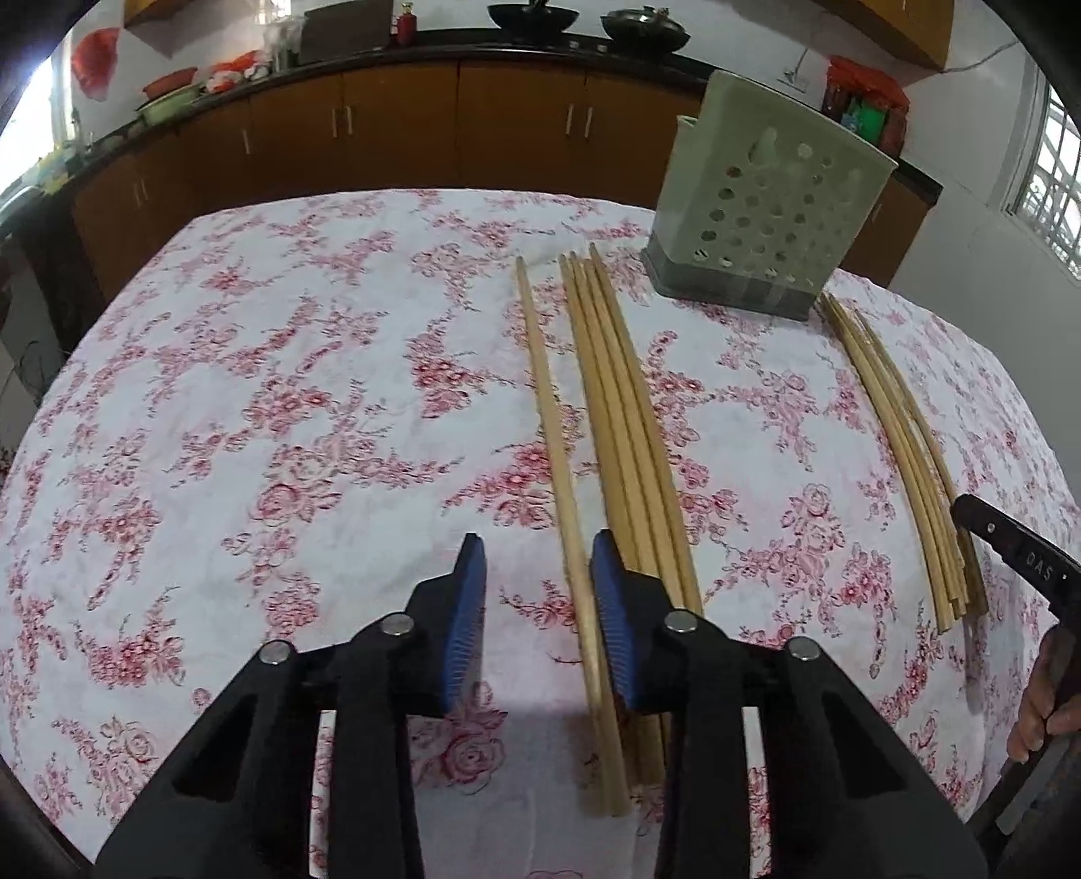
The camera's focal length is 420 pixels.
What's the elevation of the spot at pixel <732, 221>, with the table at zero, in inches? around 2.3 inches
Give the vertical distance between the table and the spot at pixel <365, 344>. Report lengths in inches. around 0.0 inches
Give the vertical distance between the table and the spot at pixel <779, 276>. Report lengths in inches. around 1.2 inches
